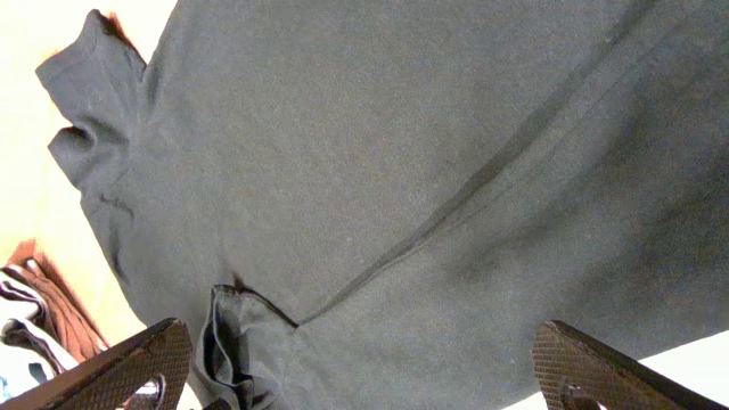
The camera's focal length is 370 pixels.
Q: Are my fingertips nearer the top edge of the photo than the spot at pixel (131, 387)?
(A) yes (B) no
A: A
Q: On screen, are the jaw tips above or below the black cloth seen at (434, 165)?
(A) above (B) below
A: B
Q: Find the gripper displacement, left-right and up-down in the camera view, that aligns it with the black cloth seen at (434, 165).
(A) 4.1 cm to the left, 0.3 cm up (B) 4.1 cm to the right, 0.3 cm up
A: B
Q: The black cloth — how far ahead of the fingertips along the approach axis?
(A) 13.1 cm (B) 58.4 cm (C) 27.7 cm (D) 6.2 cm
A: A
